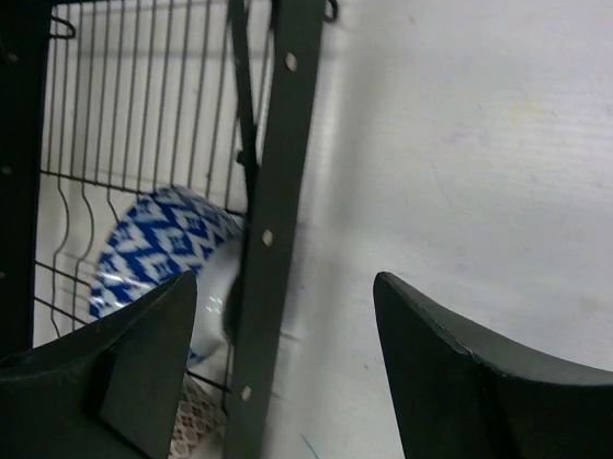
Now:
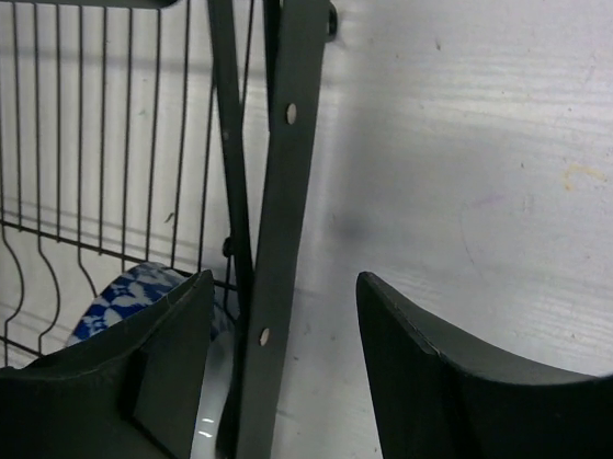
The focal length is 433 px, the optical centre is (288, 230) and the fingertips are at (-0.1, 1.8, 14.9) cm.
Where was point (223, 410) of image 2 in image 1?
[228, 292]
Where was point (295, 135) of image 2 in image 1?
[295, 81]
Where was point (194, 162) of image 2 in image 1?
[226, 128]
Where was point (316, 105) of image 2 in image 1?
[315, 65]
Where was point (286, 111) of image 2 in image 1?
[286, 57]
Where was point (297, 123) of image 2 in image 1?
[297, 72]
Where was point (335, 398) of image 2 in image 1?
[333, 323]
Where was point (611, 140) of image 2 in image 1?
[547, 81]
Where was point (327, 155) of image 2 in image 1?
[329, 115]
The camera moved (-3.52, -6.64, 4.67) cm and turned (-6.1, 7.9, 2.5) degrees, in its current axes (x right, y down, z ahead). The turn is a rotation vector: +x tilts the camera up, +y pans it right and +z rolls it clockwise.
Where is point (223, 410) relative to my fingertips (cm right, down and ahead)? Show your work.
In image 1: (228, 292)
Lens distortion: small
Without the rotation = (228, 292) rotated by (6.1, -7.9, -2.5) degrees = (168, 250)
Shift in y = 250 - 410 = -160 px
Pixels from centre = 250 - 230 = 20 px
Depth = (focal length * move down - pixels from centre * move ahead) / shift = (433 * (-6.64) - 20 * 4.67) / (-160) = (-2875.12 - 93.4) / (-160) = -2968.52 / (-160) = 18.6 cm
Right of the camera = (x - centre x) * depth / focal length = (223 - 288) * 18.6 / 433 = -2.8 cm
Down from the camera = (y - centre y) * depth / focal length = (410 - 230) * 18.6 / 433 = 7.7 cm
Offset = (right, down, depth) - fingertips = (-2.8, 7.7, 18.6) - (-0.1, 1.8, 14.9) = (-2.7, 5.9, 3.7) cm
Between the fingers? no
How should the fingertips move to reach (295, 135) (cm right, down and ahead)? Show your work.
In image 1: (295, 81)
Lens distortion: small
Without the rotation = (295, 81) rotated by (6.1, -7.9, -2.5) degrees = (226, 27)
Shift in y = 27 - 135 = -108 px
Pixels from centre = 27 - 230 = -203 px
Depth = (focal length * move down - pixels from centre * move ahead) / shift = (433 * (-6.64) - (-203) * 4.67) / (-108) = (-2875.12 - (-948.01)) / (-108) = -1927.11 / (-108) = 17.8 cm
Right of the camera = (x - centre x) * depth / focal length = (295 - 288) * 17.8 / 433 = 0.3 cm
Down from the camera = (y - centre y) * depth / focal length = (135 - 230) * 17.8 / 433 = -3.9 cm
Offset = (right, down, depth) - fingertips = (0.3, -3.9, 17.8) - (-0.1, 1.8, 14.9) = (0.4, -5.7, 2.9) cm
Between the fingers? no
